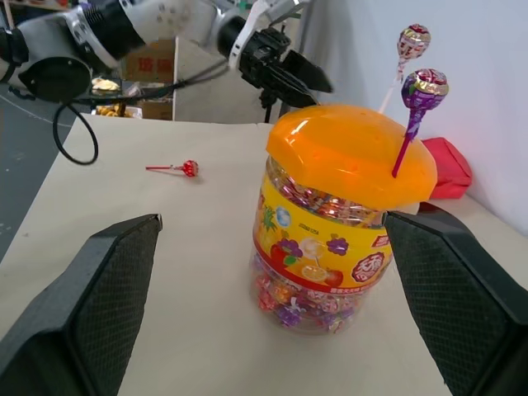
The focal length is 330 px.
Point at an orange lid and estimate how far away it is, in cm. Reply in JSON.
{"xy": [338, 150], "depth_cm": 24.2}
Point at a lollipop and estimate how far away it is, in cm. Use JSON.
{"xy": [426, 88], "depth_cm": 19.7}
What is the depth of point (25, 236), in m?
0.391
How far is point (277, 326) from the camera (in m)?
0.342
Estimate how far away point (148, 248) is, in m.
0.092
